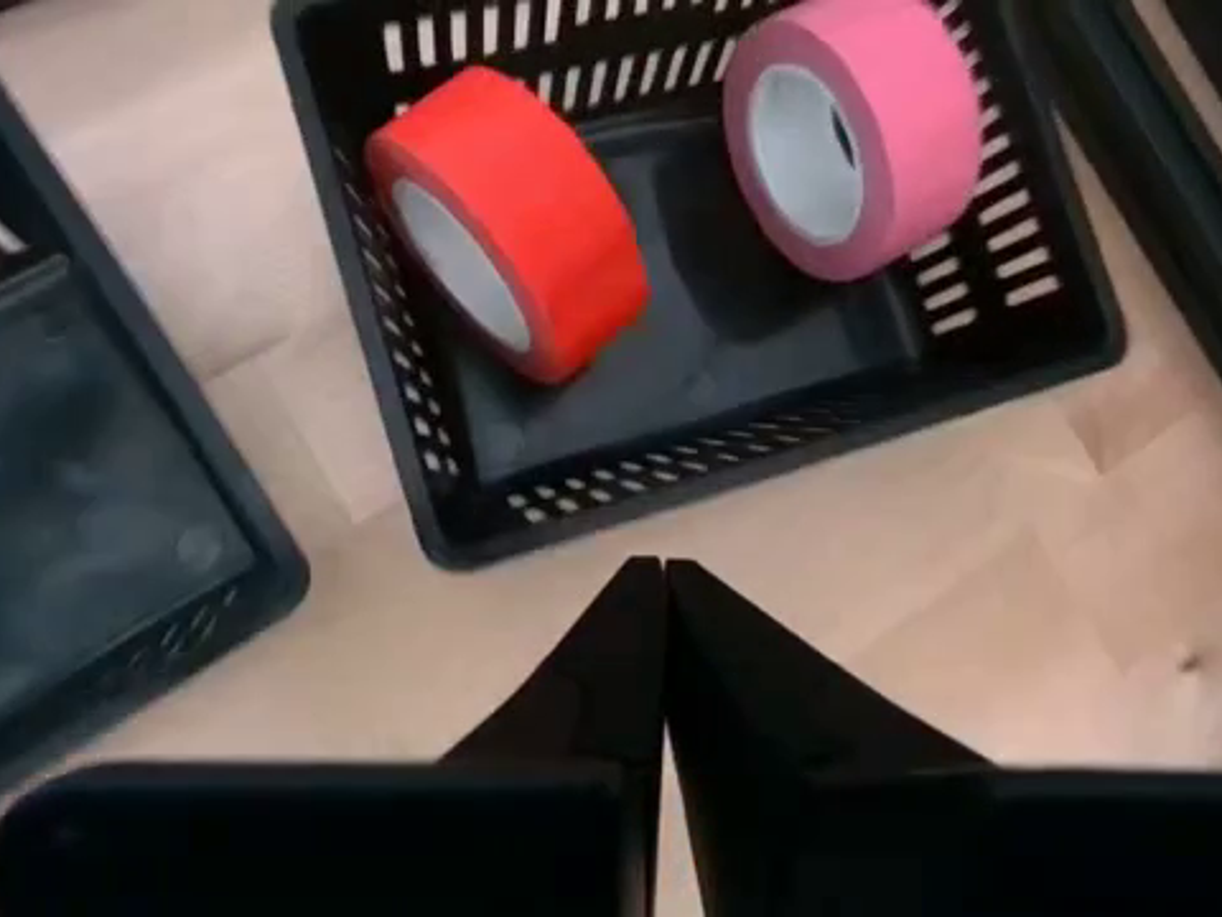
Input: Reading this image like a line of Arabic text, which would you reach first, the orange tape roll located at (490,182) or the pink tape roll located at (854,103)?
Output: the pink tape roll
Input: If x-coordinates increased from the right edge toward the left edge, would the pink tape roll located at (854,103) have a higher x-coordinate than the orange tape roll located at (490,182)?
Output: no
